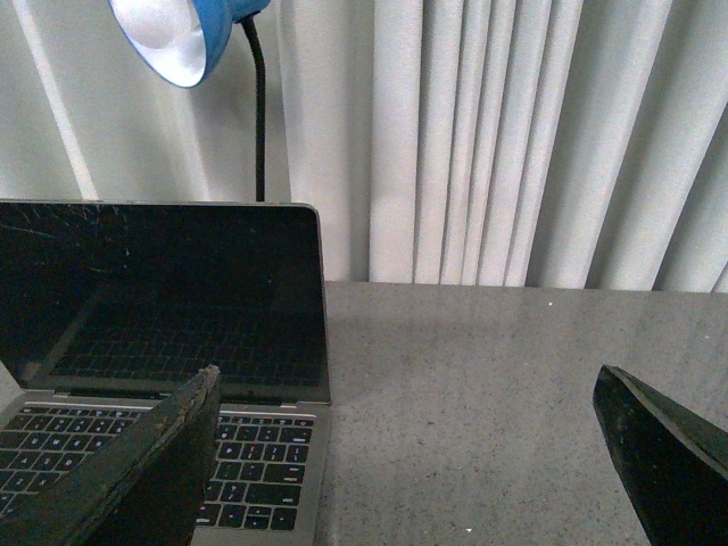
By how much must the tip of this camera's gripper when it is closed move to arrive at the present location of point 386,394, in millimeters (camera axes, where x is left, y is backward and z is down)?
(-13, -346, 92)

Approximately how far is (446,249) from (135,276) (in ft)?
1.258

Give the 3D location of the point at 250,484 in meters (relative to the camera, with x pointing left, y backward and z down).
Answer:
(0.090, -0.355, 0.162)

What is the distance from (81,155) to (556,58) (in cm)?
54.6

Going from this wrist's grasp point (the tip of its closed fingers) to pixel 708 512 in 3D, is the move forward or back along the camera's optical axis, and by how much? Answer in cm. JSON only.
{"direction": "back", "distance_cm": 2.9}

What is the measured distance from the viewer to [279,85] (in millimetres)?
519

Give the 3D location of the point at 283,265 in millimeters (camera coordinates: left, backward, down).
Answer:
(58, -325, -9)

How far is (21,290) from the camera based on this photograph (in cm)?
35.0

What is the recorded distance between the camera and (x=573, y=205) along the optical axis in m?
0.565

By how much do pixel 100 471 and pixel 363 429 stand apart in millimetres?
360

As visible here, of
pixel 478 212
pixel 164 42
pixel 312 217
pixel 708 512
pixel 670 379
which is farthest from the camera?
pixel 478 212

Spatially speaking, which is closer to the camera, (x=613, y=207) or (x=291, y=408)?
(x=291, y=408)

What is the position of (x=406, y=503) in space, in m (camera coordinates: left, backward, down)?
(-0.032, -0.346, 0.173)

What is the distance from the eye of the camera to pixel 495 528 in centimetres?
32.9

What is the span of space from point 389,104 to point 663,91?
30.5 cm

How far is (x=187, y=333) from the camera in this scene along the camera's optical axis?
0.374m

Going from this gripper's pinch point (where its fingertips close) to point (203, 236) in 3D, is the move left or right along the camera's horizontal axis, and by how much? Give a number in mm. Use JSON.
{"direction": "left", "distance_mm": 119}

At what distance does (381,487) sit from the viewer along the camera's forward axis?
359 millimetres

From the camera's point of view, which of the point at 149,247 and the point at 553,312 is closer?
the point at 149,247

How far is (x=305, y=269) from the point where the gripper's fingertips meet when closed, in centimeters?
23.4

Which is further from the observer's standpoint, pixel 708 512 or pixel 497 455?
pixel 497 455

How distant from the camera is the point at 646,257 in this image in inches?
23.16

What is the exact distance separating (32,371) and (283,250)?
0.292 metres

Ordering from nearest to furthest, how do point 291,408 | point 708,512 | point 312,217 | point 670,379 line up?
1. point 708,512
2. point 312,217
3. point 291,408
4. point 670,379

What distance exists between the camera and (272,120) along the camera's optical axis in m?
0.539

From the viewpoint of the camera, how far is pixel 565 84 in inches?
19.86

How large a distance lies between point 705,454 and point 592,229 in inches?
22.04
